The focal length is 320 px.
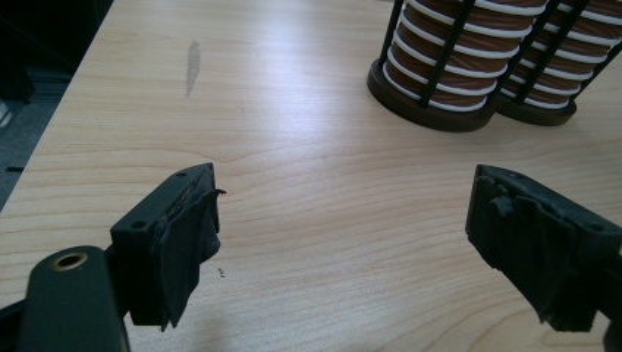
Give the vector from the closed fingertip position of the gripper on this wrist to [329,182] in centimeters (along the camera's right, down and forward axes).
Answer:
(0.1, -0.4, 6.6)

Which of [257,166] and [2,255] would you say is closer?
[2,255]

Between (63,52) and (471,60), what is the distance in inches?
58.77

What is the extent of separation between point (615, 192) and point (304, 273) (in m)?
0.231

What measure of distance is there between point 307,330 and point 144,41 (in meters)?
0.262

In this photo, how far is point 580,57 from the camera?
0.791 feet

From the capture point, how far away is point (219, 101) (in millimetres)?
218

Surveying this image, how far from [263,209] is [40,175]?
0.107m

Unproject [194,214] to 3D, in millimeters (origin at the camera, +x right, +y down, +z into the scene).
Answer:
(-30, 10, 81)

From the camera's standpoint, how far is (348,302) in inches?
5.12

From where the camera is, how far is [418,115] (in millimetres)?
236

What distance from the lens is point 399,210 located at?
17.3 centimetres

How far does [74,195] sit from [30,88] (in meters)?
1.426

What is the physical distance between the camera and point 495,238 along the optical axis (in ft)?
0.290

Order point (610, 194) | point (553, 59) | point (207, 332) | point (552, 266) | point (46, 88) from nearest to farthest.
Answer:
point (552, 266) → point (207, 332) → point (610, 194) → point (553, 59) → point (46, 88)

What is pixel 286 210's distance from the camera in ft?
0.525

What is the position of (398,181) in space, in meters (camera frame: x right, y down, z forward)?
(0.052, 0.003, 0.190)

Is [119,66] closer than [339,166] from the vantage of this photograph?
No

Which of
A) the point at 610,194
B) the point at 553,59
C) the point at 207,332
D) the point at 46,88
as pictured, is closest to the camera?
the point at 207,332

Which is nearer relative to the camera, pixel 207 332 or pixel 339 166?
pixel 207 332

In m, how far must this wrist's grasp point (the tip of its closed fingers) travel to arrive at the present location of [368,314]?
0.052

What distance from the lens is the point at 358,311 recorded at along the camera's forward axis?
12.8 centimetres

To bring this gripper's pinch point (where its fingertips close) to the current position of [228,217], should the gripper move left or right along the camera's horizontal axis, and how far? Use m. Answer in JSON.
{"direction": "left", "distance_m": 0.049}

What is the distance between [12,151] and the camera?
3.270ft

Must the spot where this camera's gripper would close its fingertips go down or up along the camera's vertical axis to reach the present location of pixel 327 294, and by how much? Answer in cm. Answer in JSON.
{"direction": "down", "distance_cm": 4.1}

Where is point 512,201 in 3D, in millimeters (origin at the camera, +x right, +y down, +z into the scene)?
(52, 7, 81)

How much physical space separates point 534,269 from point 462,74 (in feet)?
0.573
